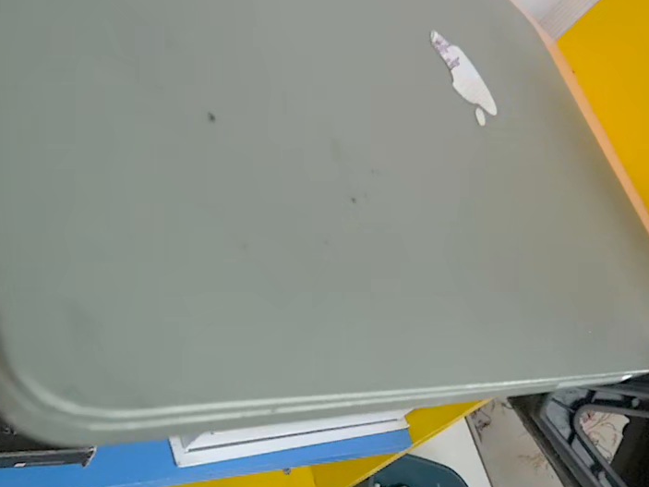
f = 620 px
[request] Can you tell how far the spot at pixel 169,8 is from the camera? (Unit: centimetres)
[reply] 12.3 centimetres
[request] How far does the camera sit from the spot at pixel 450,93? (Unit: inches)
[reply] 8.0 inches
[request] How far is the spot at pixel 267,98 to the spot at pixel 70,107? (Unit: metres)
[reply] 0.042 metres
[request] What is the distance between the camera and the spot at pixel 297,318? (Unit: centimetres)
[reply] 10.0 centimetres
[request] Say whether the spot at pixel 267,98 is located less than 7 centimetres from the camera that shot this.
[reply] Nope
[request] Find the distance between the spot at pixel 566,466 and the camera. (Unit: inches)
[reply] 7.4 inches
